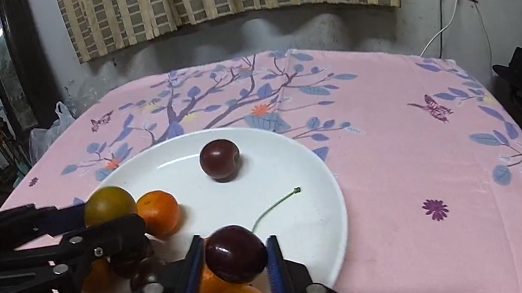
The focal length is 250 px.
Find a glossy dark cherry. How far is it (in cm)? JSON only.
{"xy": [235, 253], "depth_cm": 10.4}
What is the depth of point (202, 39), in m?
0.913
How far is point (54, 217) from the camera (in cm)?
13.9
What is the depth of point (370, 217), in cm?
18.8
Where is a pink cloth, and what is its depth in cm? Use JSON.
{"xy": [417, 156], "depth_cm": 21.9}
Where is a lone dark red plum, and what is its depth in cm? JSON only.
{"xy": [219, 156], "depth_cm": 24.1}
